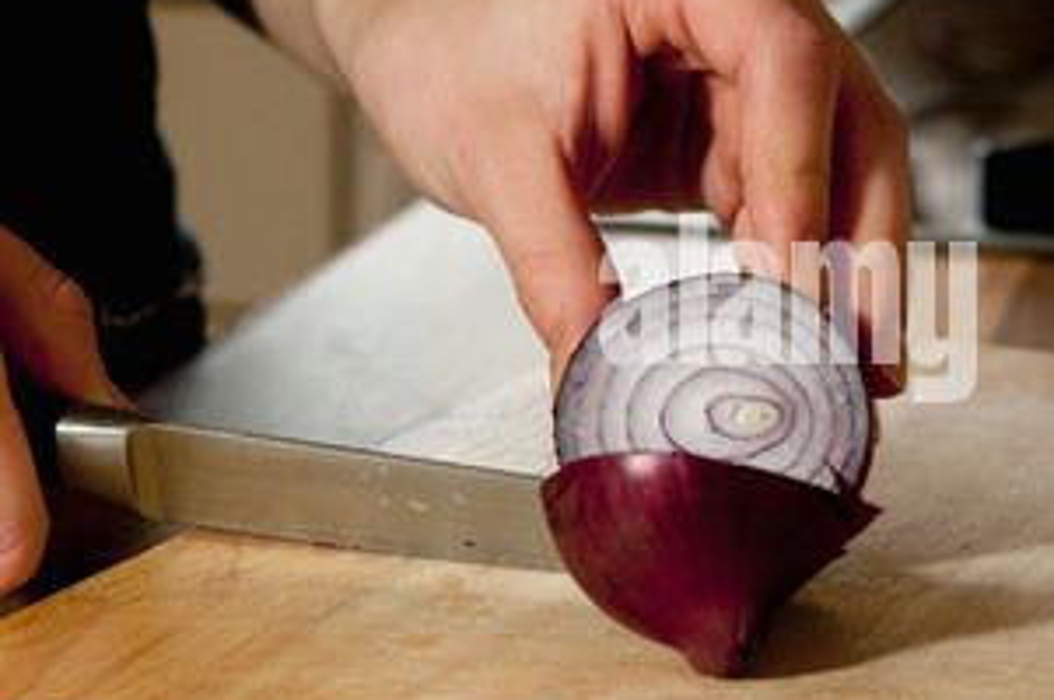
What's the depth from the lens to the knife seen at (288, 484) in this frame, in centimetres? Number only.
84.6
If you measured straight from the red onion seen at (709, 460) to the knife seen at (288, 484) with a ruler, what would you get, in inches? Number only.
4.6
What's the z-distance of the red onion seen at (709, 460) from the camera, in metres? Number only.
0.790
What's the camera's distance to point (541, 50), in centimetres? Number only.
85.7
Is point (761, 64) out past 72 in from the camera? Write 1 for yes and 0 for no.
0
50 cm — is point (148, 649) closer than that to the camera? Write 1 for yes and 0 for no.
0
